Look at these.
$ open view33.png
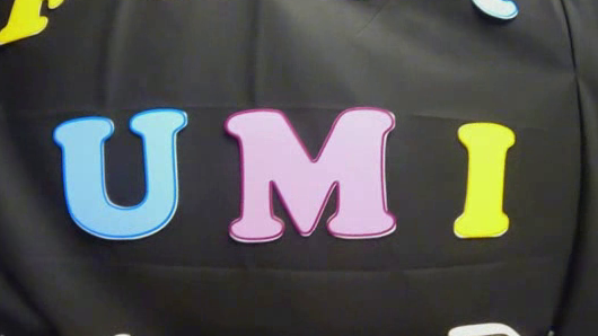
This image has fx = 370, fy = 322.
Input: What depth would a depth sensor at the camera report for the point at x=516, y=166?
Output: approximately 0.806 meters
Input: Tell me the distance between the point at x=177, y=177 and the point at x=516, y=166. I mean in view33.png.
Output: approximately 0.796 meters
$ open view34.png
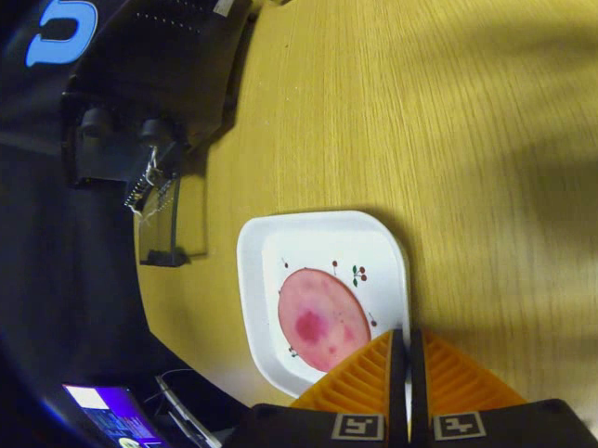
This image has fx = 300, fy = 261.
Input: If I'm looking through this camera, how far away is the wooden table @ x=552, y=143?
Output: approximately 0.092 meters
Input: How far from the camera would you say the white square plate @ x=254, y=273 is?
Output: approximately 0.249 meters
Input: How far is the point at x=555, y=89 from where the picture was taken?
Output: approximately 0.087 meters
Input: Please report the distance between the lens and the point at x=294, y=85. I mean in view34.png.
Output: approximately 0.239 meters
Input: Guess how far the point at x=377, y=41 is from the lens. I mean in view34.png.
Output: approximately 0.170 meters
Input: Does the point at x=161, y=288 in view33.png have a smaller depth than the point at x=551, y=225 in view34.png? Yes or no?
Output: no
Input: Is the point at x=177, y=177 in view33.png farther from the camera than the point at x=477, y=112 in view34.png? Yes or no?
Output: yes
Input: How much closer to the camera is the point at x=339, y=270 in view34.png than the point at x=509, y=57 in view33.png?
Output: 0.635 meters
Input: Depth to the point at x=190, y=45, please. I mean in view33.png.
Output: approximately 0.773 meters
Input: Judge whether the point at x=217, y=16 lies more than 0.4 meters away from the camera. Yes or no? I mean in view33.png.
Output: yes
